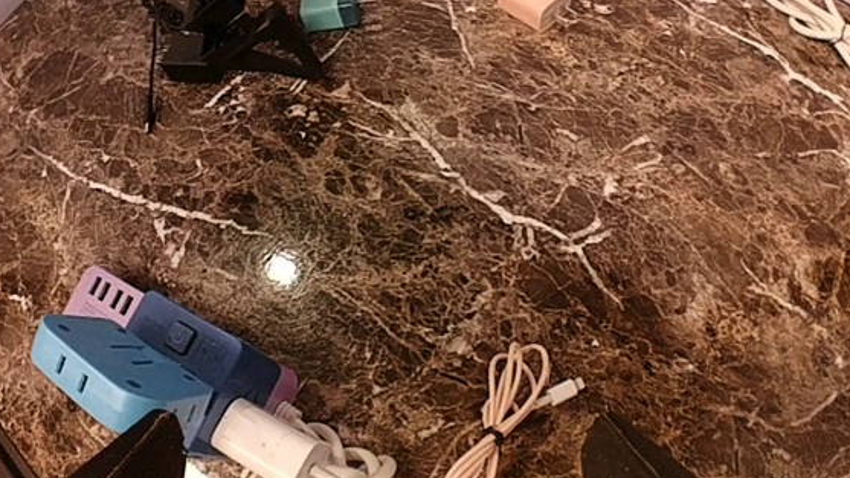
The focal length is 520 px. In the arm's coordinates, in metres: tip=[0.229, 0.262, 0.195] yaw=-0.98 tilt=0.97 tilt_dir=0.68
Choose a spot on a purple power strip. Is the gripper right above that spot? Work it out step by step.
Purple power strip: pixel (101, 295)
Where the gripper would land: (434, 452)
Offset right in the image ≈ -0.206 m
Offset up in the image ≈ 0.085 m
Image right, in the arm's axes = (cos(yaw), sin(yaw)) = (cos(-0.98), sin(-0.98)) = (0.557, -0.830)
Image up, in the arm's axes = (-sin(yaw), cos(yaw)) = (0.830, 0.557)
Move = offset right · image right + offset up · image up = -0.206 · (0.557, -0.830) + 0.085 · (0.830, 0.557) = (-0.044, 0.218) m
New position = tip + move = (0.229, 0.262) + (-0.044, 0.218) = (0.185, 0.480) m
Length of the move = √((-0.044)² + 0.218²) = 0.222 m
Lined up (within 0.02 m)? 0.222 ≥ 0.02, so no
